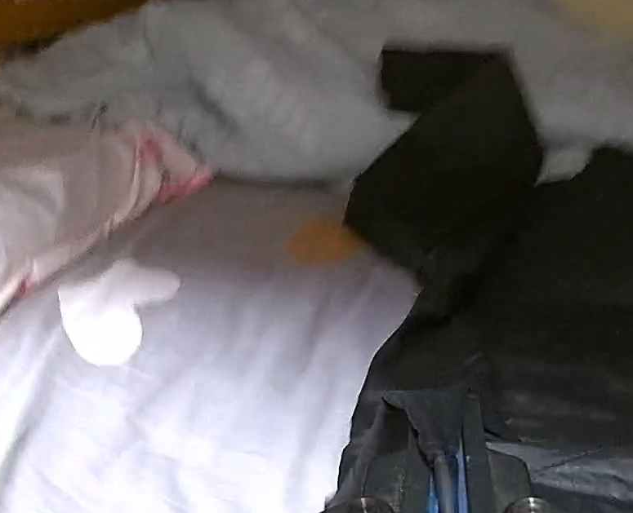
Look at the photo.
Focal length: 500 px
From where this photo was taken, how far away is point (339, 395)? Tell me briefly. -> In camera coordinates, point (339, 395) has a depth of 33.1 cm.
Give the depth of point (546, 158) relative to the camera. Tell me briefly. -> Seen from the camera, point (546, 158) lies at a depth of 58.1 cm.
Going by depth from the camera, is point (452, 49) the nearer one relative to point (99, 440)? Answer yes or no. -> No.
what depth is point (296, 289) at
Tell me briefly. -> Point (296, 289) appears at a camera distance of 44.3 cm.
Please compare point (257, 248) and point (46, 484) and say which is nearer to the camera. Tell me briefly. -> From the camera's viewpoint, the closer of point (257, 248) and point (46, 484) is point (46, 484).
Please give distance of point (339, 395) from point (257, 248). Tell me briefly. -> The estimated distance from point (257, 248) to point (339, 395) is 21.9 cm.
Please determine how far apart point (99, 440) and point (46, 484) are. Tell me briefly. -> The distance of point (99, 440) from point (46, 484) is about 4.8 cm.
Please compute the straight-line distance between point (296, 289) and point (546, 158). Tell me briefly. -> The real-world distance between point (296, 289) and point (546, 158) is approximately 36.9 cm.
